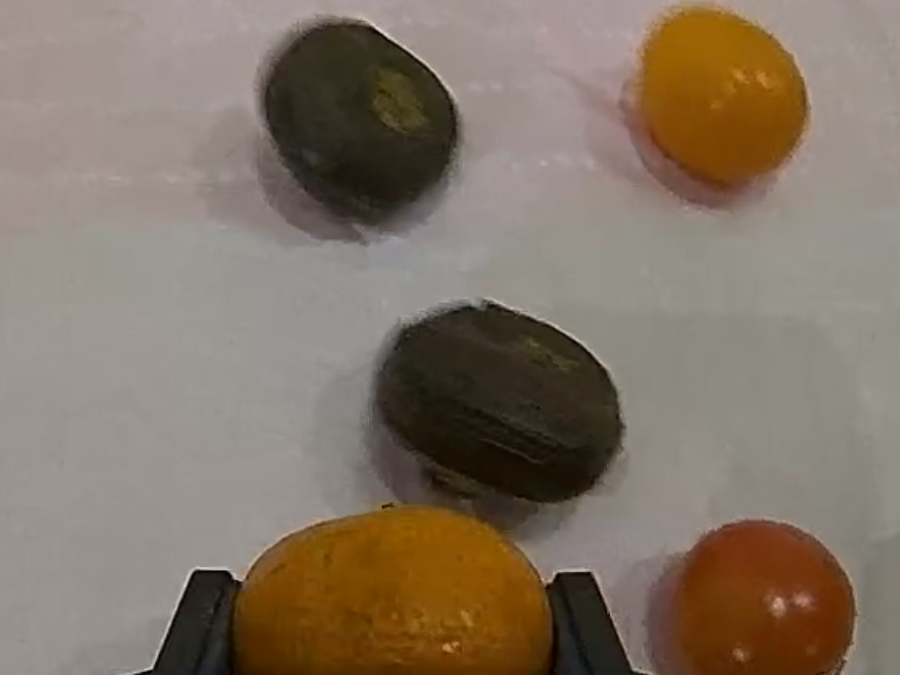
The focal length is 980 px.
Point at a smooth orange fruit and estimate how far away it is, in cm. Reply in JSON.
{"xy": [723, 95], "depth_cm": 18.5}
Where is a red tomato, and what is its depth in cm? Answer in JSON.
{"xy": [767, 613], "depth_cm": 13.7}
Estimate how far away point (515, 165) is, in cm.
20.1
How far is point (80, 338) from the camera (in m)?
0.17
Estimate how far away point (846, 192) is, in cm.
21.1
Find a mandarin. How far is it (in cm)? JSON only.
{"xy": [395, 637], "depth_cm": 10.0}
